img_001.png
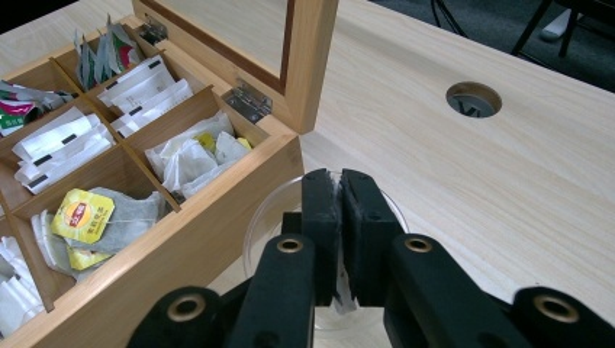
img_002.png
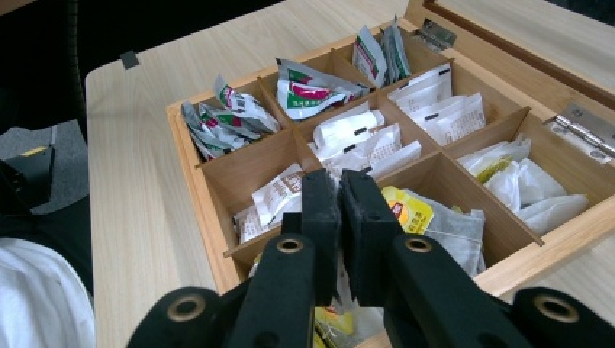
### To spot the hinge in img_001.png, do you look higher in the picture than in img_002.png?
no

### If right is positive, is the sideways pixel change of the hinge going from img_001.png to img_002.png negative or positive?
positive

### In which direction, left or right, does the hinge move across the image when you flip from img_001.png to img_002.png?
right

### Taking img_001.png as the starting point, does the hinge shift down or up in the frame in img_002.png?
up

